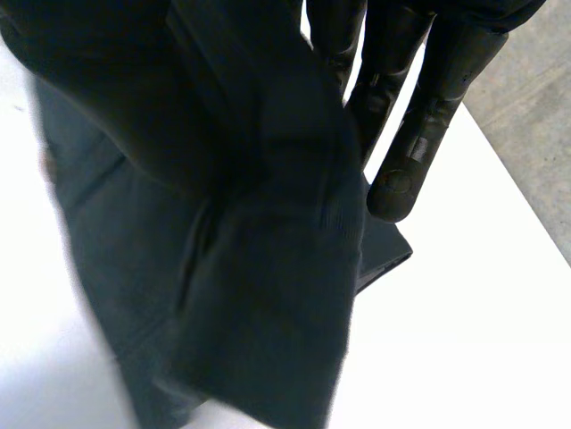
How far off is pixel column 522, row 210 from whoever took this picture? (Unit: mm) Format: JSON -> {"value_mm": 561}
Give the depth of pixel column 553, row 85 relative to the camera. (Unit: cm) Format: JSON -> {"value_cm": 54.6}
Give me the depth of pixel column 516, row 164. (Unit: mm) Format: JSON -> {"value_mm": 599}
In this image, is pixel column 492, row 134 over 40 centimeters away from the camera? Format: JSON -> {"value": true}
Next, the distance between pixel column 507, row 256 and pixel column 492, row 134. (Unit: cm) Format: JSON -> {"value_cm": 26.3}
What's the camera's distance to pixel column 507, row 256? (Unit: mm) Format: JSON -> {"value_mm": 467}
